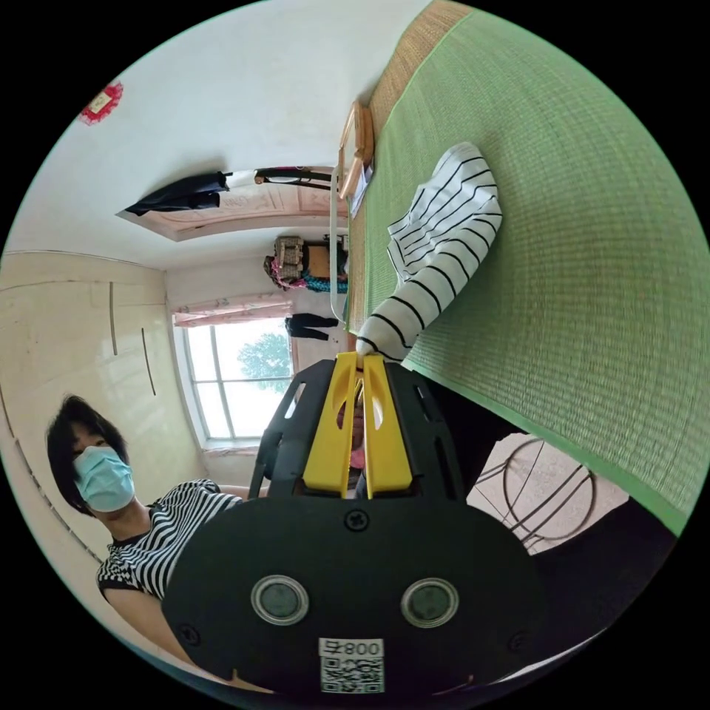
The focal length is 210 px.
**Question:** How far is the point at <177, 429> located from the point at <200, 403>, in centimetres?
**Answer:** Around 67.3 centimetres.

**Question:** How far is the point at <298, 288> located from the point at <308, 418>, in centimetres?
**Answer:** Around 300.7 centimetres.

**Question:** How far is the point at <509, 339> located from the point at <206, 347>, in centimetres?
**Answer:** Around 383.1 centimetres.

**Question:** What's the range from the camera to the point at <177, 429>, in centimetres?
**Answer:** Around 263.7 centimetres.

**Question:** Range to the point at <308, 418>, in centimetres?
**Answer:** Around 7.9 centimetres.

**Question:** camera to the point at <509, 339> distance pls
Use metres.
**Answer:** Around 0.163 metres.

